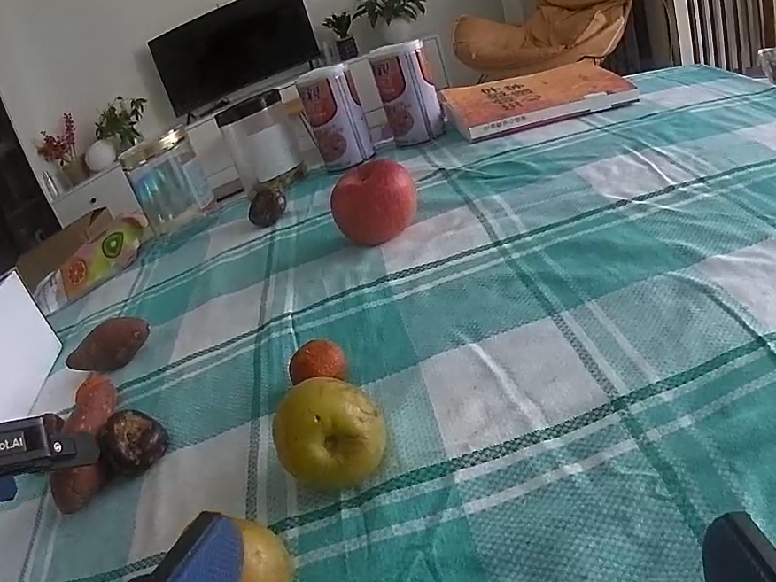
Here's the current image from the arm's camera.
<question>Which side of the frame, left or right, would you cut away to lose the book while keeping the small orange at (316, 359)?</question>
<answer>right</answer>
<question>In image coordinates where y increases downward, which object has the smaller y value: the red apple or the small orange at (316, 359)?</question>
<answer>the red apple</answer>
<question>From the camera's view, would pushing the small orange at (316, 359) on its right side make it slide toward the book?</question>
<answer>no</answer>
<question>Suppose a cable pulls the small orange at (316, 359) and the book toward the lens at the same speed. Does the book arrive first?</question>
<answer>no</answer>
